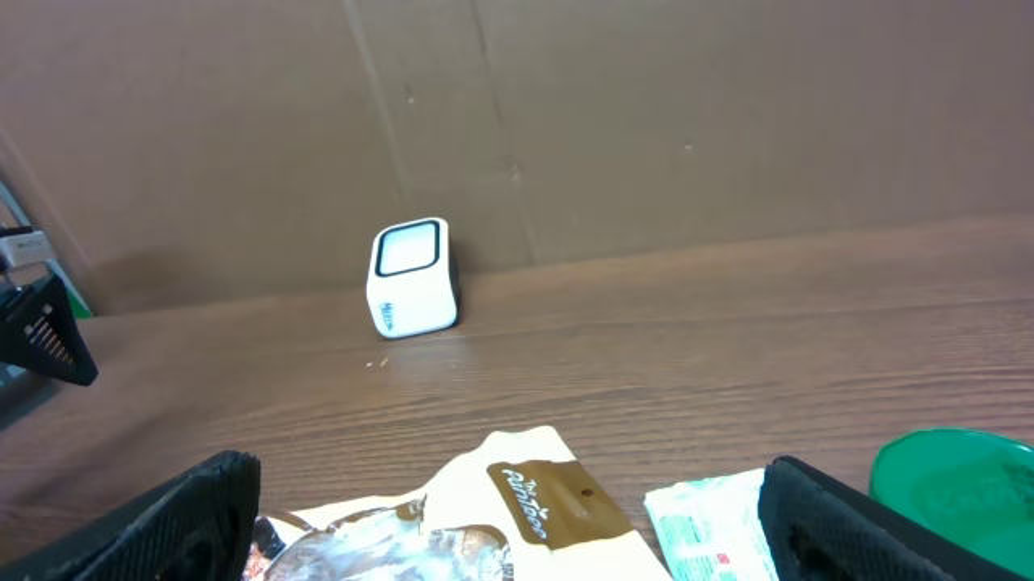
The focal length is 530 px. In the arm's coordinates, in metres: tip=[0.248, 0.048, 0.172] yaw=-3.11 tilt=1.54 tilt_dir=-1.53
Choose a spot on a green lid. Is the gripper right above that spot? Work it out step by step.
Green lid: pixel (954, 475)
Spot straight below the gripper: below the image
Error right in the image ≈ 0.137 m
Error up in the image ≈ 0.068 m
Image right, in the arm's axes = (cos(yaw), sin(yaw)) = (cos(-3.11), sin(-3.11)) = (-1.000, -0.032)
Image up, in the arm's axes = (-sin(yaw), cos(yaw)) = (0.032, -1.000)
Move = error right · image right + error up · image up = 0.137 · (-1.000, -0.032) + 0.068 · (0.032, -1.000) = (-0.135, -0.072) m
Target = tip + move = (0.248, 0.048) + (-0.135, -0.072) = (0.113, -0.024) m
Distance to move = √((-0.135)² + (-0.072)²) = 0.153 m
Lined up (within 0.02 m)? 0.153 ≥ 0.02, so no
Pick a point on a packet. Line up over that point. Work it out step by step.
Packet: pixel (511, 518)
Spot straight below the gripper: below the image
Error right in the image ≈ -0.037 m
Error up in the image ≈ 0.125 m
Image right, in the arm's axes = (cos(yaw), sin(yaw)) = (cos(-3.11), sin(-3.11)) = (-1.000, -0.032)
Image up, in the arm's axes = (-sin(yaw), cos(yaw)) = (0.032, -1.000)
Move = error right · image right + error up · image up = -0.037 · (-1.000, -0.032) + 0.125 · (0.032, -1.000) = (0.041, -0.124) m
Target = tip + move = (0.248, 0.048) + (0.041, -0.124) = (0.289, -0.076) m
Distance to move = √(0.041² + (-0.124)²) = 0.131 m
Already lined up (within 0.02 m)? 0.131 ≥ 0.02, so no
